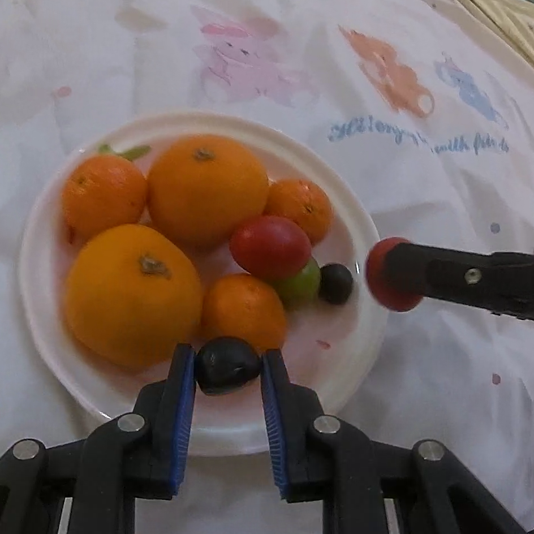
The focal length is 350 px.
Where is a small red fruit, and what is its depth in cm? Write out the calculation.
Position in the image: (269, 247)
Endpoints: (242, 224), (300, 270)
Span in pixels = √((300 − 242)² + (270 − 224)²) = 74 px
Actual span ≈ 3.6 cm
Distance = focal length × actual span ÷ span in pixels = 350 × 3.6 ÷ 74 = 17.0 cm
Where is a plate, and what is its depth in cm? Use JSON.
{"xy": [332, 344], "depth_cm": 18.2}
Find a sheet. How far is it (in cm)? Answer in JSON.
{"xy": [37, 28], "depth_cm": 21.9}
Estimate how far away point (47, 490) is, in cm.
6.3
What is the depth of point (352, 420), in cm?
17.5
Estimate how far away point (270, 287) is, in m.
0.166
